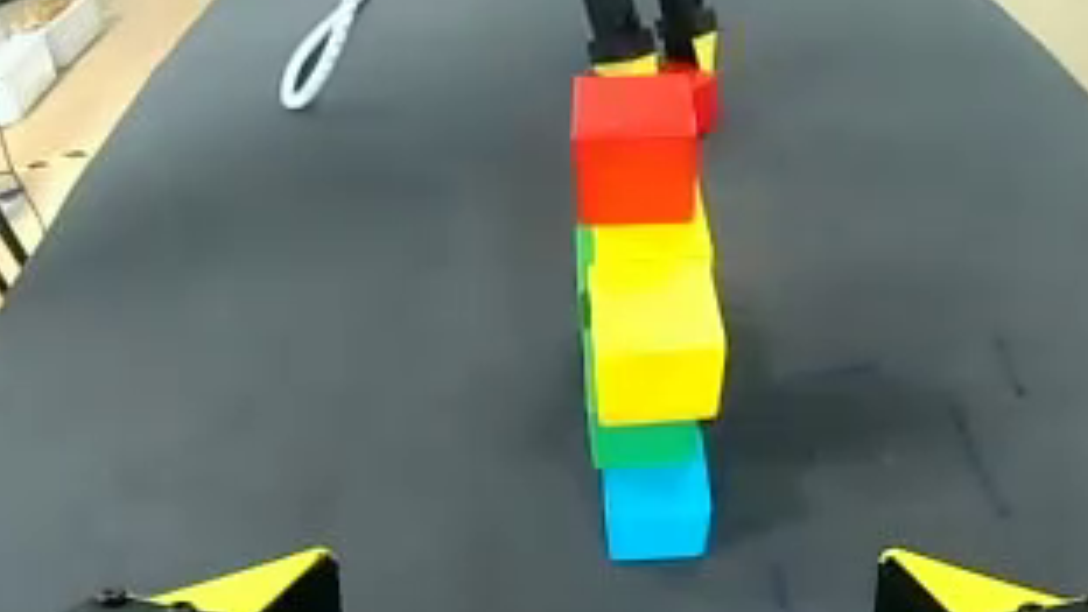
From the yellow cube located at (655, 312), is the red cube located at (631, 127) down or up in the frame?
up
Is the red cube located at (631, 127) more than 2 inches in width?
no
